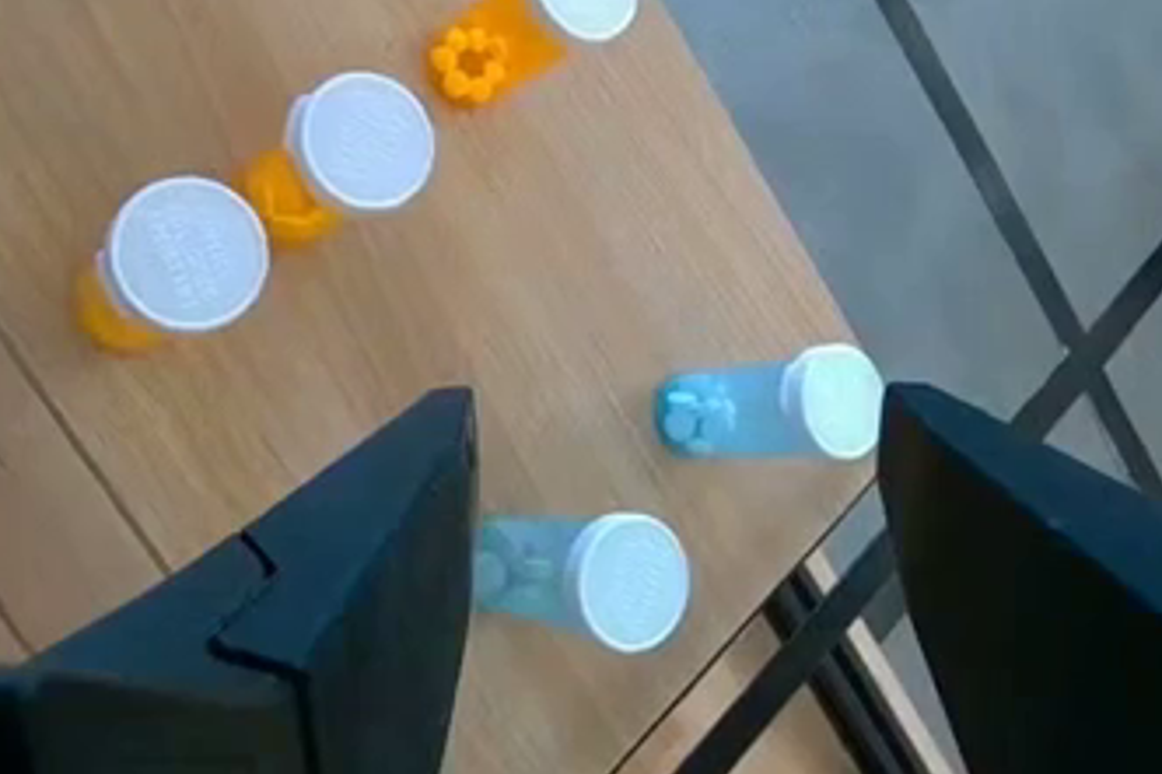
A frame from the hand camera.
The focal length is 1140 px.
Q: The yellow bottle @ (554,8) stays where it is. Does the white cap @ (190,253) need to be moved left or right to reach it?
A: right
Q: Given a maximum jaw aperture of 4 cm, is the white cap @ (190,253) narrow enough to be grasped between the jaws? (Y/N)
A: Y
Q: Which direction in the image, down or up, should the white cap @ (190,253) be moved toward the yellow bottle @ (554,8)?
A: up
